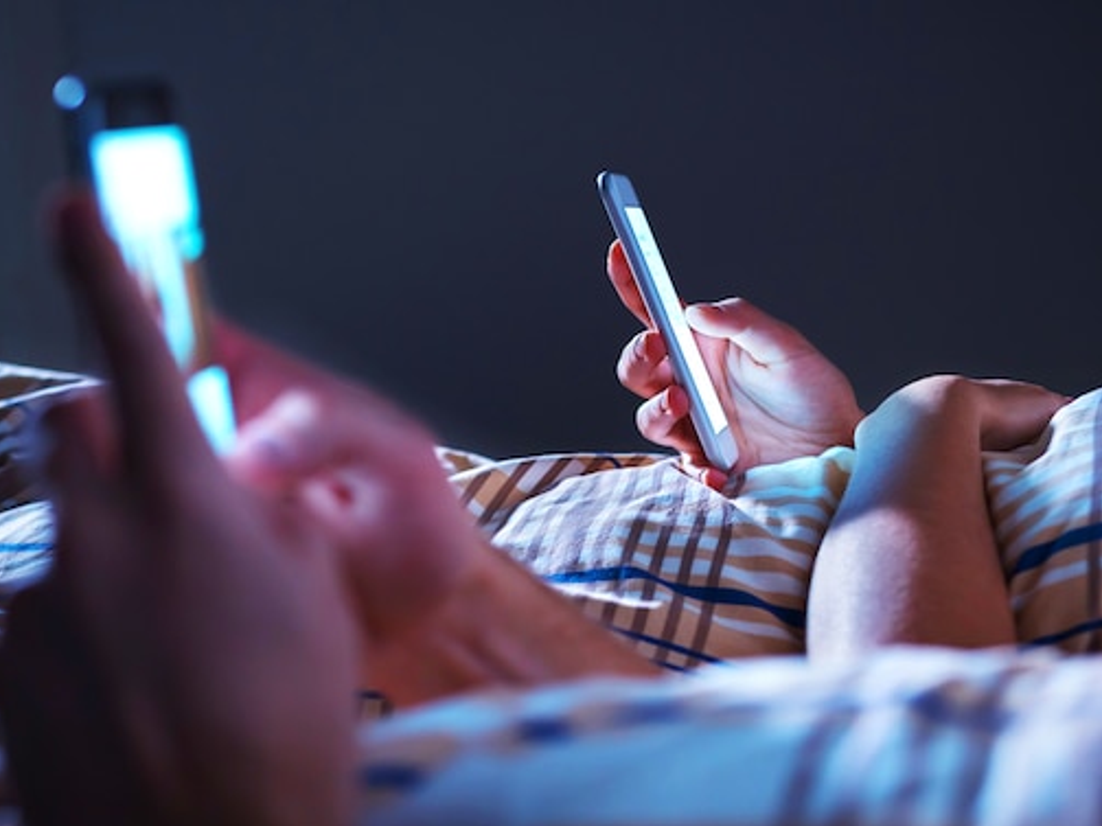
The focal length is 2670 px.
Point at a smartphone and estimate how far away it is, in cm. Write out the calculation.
Position in the image: (152, 220)
Edges: (104, 84), (231, 443)
Size in the image = sqrt((231 - 104)**2 + (443 - 84)**2) = 381 px
Physical size ~ 14.2 cm
Depth = focal length * physical size / size in the image = 2670 * 14.2 / 381 = 99.5 cm
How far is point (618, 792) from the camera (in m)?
0.914
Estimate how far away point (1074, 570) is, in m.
1.299
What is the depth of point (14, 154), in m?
3.479
